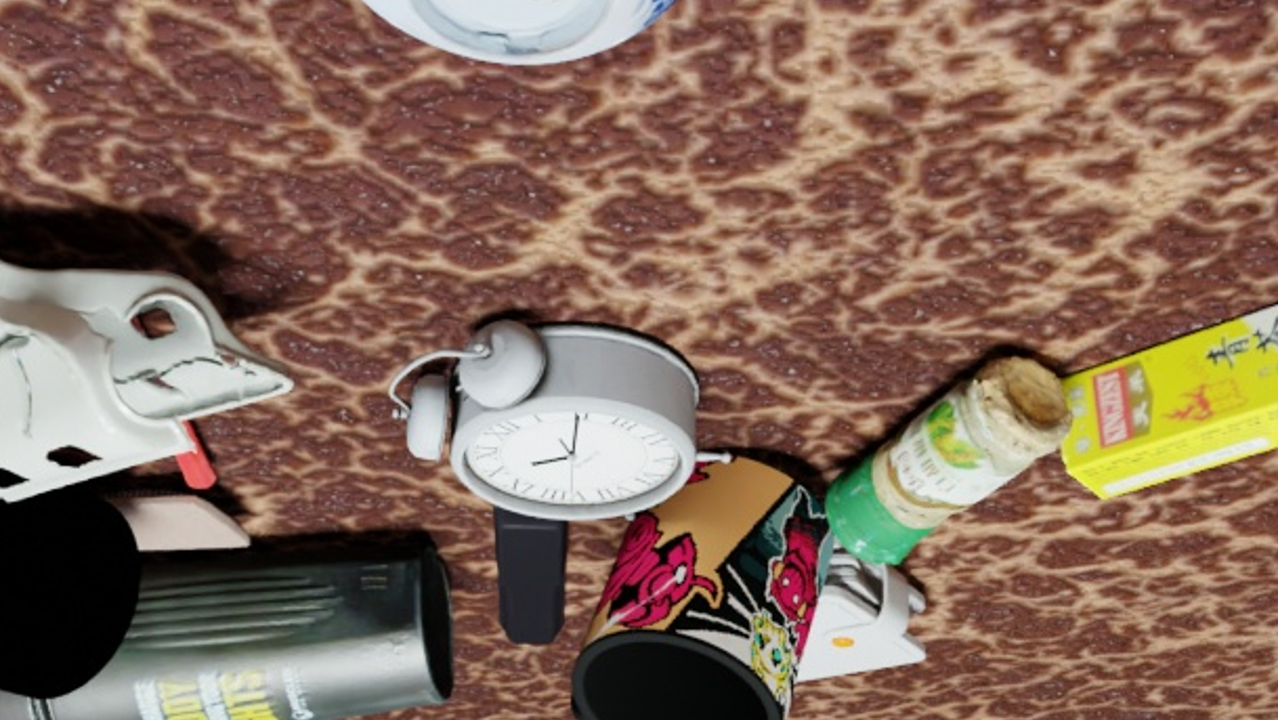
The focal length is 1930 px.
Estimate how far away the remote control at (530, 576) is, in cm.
86.1
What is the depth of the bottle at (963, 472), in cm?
72.6
